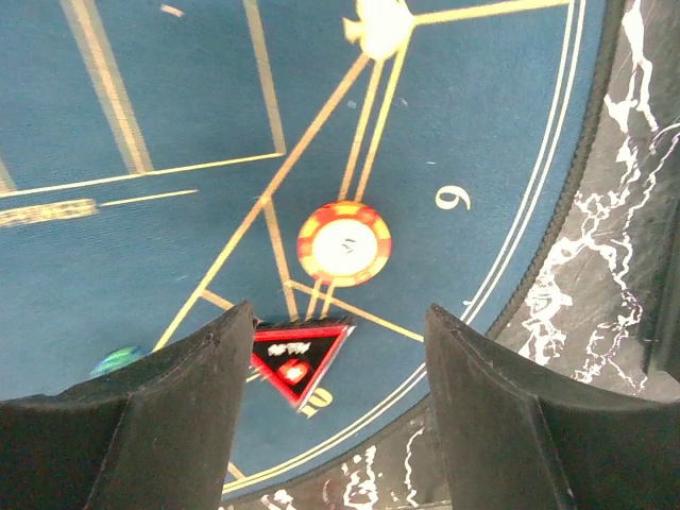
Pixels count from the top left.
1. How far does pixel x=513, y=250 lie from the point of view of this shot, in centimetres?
~20.4 cm
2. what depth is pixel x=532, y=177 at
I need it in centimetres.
~18.7 cm
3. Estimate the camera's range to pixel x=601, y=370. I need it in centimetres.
~25.6 cm
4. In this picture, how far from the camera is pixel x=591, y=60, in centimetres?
~16.4 cm
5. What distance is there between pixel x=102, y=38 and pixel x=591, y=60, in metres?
~0.189 m
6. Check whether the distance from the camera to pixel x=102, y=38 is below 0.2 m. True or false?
true
